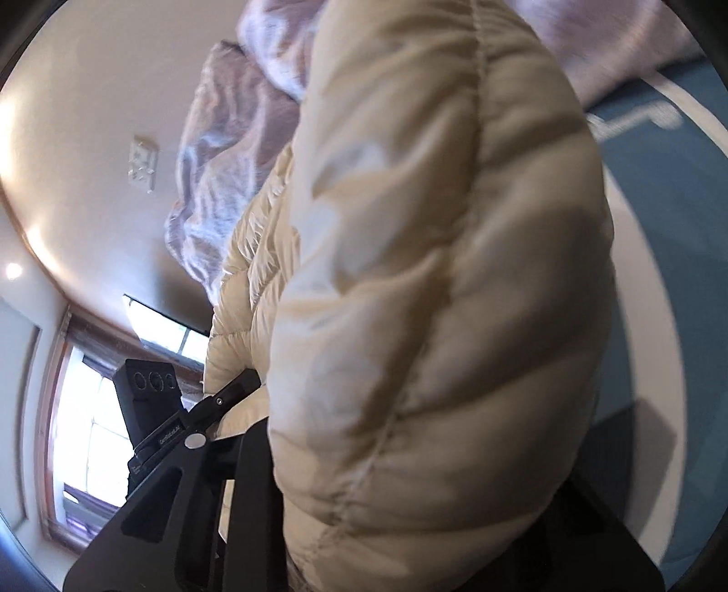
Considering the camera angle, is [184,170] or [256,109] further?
[184,170]

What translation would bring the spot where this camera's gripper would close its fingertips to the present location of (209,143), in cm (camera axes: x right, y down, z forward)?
(-24.6, -27.9, 21.7)

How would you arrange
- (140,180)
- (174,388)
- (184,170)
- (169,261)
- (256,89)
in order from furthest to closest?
1. (169,261)
2. (140,180)
3. (184,170)
4. (256,89)
5. (174,388)

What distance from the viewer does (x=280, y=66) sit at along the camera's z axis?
0.220m

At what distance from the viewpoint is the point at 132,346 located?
2.458m

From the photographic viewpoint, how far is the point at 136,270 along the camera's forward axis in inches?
36.66

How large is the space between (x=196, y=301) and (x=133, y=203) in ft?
1.978

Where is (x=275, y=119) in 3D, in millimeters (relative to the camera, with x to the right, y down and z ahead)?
(-119, -238, 309)

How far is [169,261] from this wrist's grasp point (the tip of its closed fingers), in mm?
1056

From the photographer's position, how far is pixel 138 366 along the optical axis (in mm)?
206

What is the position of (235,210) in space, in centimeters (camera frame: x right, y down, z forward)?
(-21.8, -14.5, 42.5)

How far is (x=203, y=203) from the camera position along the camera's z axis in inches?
17.22

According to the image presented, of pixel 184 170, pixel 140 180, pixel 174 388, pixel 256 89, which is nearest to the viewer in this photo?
pixel 174 388

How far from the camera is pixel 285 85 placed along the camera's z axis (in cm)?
25.2

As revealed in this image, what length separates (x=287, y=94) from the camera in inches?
11.62

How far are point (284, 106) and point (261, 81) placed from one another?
0.185ft

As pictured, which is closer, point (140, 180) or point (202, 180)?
point (202, 180)

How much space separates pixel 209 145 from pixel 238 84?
0.375ft

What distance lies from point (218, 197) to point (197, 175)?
0.068m

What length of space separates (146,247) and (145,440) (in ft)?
3.148

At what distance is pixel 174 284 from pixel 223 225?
77.5cm

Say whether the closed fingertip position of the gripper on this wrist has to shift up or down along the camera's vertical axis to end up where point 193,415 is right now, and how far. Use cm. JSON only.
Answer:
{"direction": "down", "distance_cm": 5.6}

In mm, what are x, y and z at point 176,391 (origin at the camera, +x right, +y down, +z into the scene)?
(-215, 109, 254)

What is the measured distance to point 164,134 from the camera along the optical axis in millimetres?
420

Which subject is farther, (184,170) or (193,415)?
(184,170)

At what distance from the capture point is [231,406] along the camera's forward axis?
19.0cm
